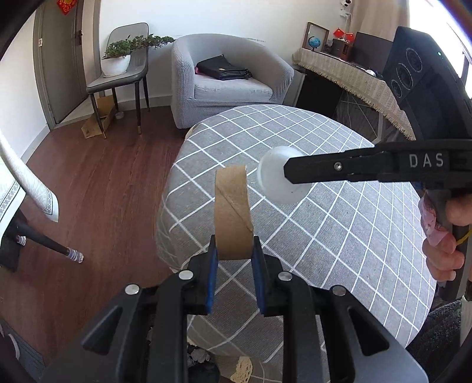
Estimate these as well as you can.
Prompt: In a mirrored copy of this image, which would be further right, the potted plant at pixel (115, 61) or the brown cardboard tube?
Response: The potted plant.

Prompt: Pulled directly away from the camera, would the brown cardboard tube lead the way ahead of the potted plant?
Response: No.

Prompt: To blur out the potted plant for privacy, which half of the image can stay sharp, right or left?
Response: Right.

